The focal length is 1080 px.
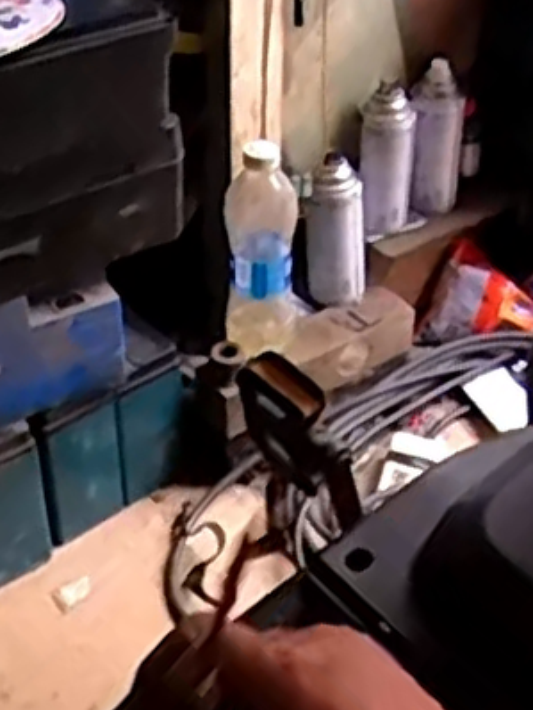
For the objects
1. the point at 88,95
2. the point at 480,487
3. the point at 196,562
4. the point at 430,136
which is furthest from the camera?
the point at 430,136

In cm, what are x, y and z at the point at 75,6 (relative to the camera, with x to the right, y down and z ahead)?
(-15.1, -27.7, 83.8)

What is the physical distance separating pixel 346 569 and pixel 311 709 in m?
0.17

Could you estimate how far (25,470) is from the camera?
96.4 centimetres

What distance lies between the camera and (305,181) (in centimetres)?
107.6

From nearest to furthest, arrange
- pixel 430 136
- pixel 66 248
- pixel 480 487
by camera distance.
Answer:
pixel 480 487 < pixel 66 248 < pixel 430 136

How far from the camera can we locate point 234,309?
1.08 meters

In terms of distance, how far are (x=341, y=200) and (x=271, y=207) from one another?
0.13 metres

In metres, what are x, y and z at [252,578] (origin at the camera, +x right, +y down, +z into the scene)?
(-0.013, 0.208, 1.025)

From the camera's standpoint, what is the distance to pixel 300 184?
1079 millimetres

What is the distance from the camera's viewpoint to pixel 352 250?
1123 millimetres

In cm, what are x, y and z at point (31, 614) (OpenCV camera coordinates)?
(-21.3, 23.4, 99.6)

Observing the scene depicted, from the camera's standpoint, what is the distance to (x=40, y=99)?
2.597 feet

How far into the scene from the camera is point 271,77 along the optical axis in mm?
990

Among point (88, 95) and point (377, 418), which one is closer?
point (88, 95)

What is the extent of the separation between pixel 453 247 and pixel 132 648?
58.6 centimetres

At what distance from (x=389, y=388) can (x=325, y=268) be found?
0.15 meters

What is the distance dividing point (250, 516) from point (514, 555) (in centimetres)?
51.7

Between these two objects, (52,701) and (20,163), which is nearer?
(20,163)

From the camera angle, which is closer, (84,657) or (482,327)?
(84,657)

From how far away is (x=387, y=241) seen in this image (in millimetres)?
1154

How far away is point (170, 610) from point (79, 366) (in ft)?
0.79

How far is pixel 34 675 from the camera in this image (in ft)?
3.10
